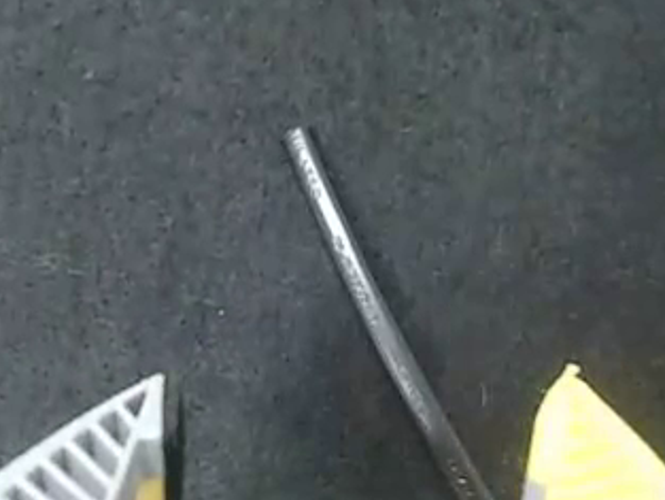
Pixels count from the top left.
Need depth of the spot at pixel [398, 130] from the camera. roughly 17.0 cm
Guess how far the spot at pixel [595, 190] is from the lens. roughly 17.1 cm
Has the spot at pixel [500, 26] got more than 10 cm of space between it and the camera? yes
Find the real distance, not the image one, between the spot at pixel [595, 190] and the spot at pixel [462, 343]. roughly 3.5 cm
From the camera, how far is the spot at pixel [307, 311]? roughly 16.4 cm
